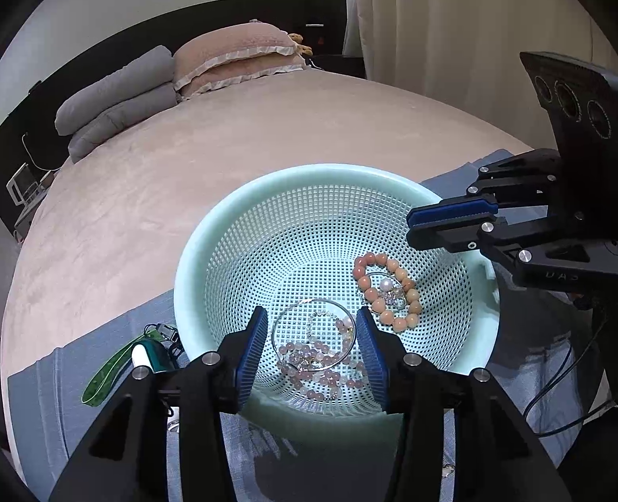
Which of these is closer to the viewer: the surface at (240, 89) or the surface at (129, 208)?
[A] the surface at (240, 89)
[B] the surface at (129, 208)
B
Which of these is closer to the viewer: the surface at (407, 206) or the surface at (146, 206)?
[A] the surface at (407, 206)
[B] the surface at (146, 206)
A
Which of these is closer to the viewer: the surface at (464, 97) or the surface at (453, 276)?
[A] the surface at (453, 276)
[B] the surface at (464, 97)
A
